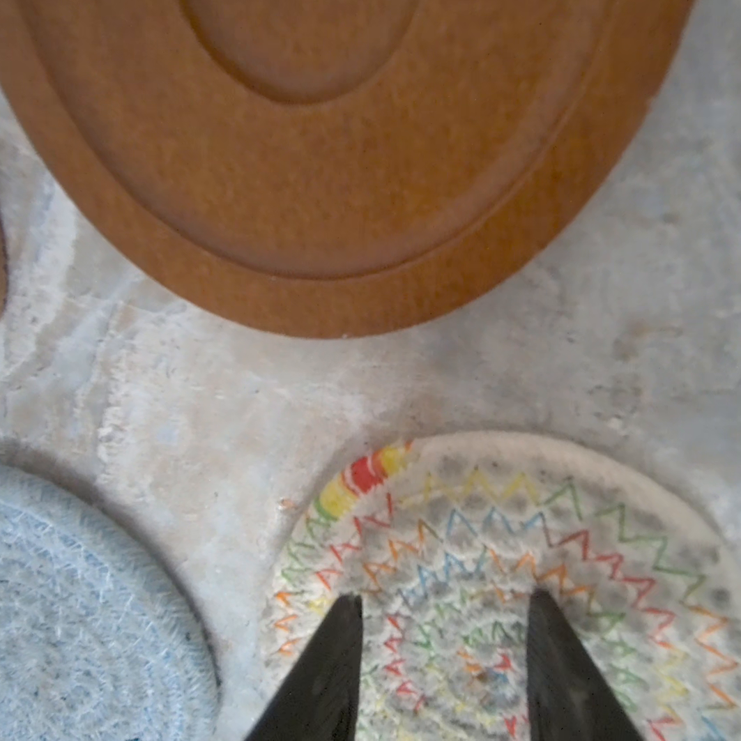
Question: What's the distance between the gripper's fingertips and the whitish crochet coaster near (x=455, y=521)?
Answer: Around 0.020 m, I'd say.

